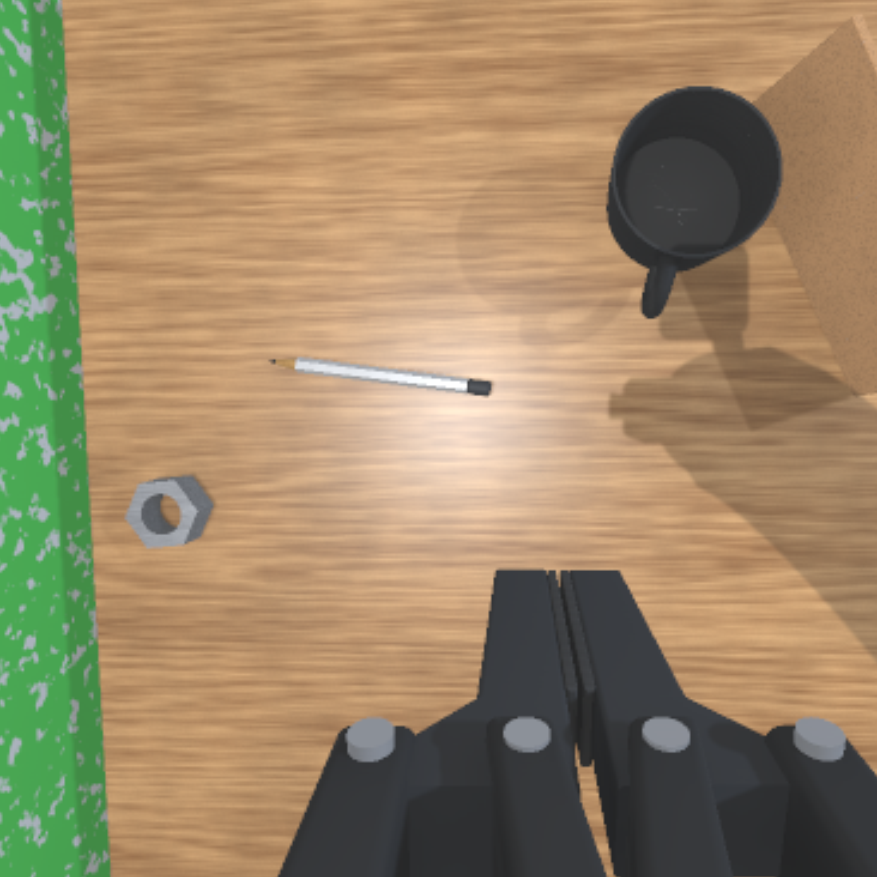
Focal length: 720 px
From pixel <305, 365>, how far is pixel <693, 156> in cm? 25.1 centimeters.
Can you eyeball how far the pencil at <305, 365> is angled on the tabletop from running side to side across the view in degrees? 7 deg.
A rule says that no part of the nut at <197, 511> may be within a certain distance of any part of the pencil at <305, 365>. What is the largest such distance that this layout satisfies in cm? 8.6 centimeters.
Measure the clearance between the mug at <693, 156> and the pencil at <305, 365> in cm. 9.5 centimeters.
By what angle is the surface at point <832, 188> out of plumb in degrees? 22 deg.
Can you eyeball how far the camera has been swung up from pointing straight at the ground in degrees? 11 deg.
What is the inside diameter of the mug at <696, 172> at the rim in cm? 7.6 centimeters.
